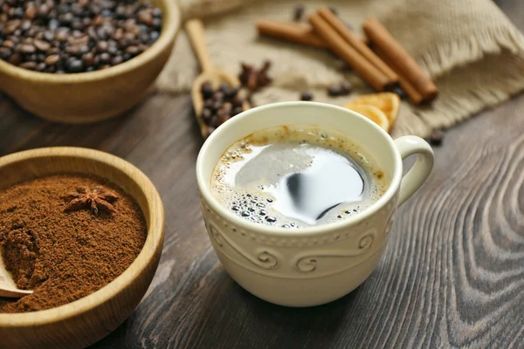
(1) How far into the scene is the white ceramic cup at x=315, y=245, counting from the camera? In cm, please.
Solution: 44.9 cm.
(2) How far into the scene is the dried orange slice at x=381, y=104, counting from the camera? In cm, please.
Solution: 63.0 cm.
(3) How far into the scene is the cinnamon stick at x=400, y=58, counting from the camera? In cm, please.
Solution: 66.8 cm.
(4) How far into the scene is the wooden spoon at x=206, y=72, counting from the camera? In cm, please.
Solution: 66.1 cm.
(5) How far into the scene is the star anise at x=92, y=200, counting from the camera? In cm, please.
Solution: 49.6 cm.
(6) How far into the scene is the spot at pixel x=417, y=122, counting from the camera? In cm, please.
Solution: 62.8 cm.
